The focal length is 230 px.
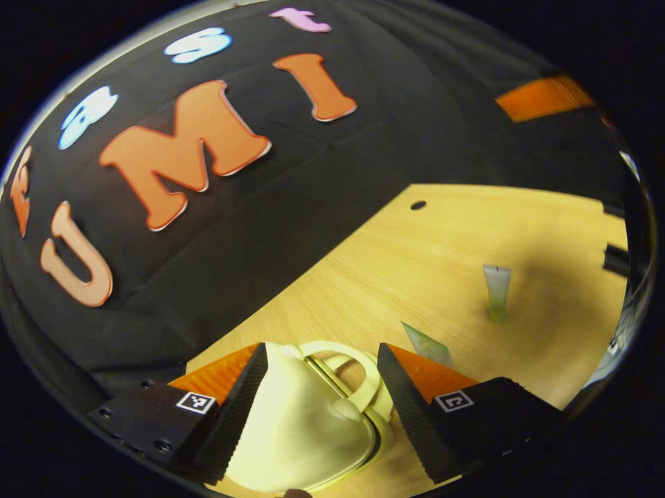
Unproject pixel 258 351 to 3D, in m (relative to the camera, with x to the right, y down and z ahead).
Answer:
(-0.048, 0.077, 0.126)

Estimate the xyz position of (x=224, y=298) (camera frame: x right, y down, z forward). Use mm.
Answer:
(-332, 173, 607)

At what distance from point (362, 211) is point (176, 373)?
36.40 inches

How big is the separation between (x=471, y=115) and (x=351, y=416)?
91.2cm

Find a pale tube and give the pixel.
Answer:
[497,290]

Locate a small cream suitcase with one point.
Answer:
(300, 428)

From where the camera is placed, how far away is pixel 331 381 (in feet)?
0.873

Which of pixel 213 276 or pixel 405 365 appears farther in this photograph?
pixel 213 276

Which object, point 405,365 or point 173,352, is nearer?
point 405,365

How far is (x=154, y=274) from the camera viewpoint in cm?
48.3

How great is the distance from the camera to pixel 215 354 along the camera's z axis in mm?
573

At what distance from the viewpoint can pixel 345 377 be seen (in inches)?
12.31

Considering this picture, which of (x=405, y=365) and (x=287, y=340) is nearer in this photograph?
(x=405, y=365)

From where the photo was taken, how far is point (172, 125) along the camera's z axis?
370 millimetres

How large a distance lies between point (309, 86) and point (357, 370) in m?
0.776

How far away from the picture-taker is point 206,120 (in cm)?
41.0

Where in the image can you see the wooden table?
(432, 242)

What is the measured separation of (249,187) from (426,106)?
0.597 meters

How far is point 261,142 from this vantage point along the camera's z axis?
50.2 centimetres

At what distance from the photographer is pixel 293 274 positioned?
0.680 metres
